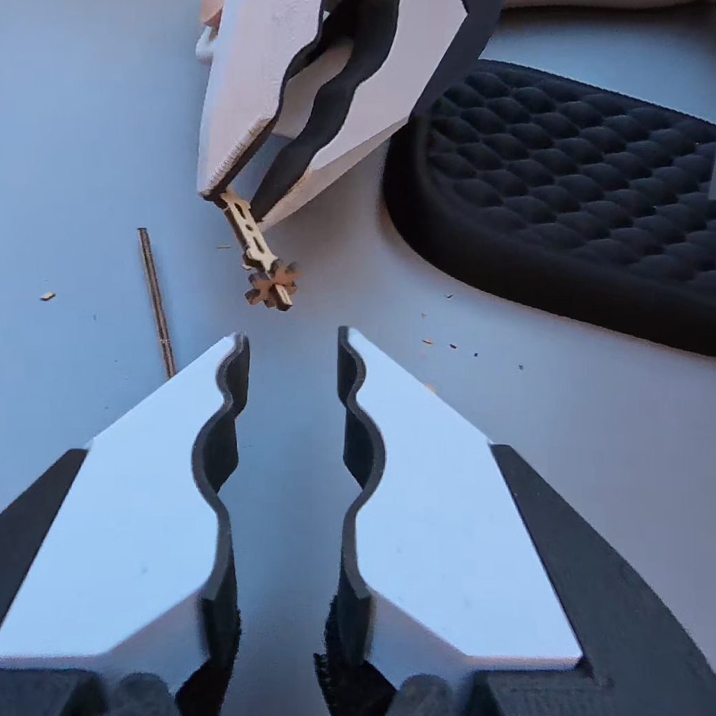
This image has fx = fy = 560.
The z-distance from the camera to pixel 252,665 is 0.138 m.
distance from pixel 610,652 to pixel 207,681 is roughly 0.107 m
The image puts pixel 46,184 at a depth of 0.196 m.
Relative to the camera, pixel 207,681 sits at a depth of 0.133 m.
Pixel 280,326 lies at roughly 0.192 m from the camera.
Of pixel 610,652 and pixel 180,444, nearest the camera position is pixel 610,652.
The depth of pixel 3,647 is 0.058 m.
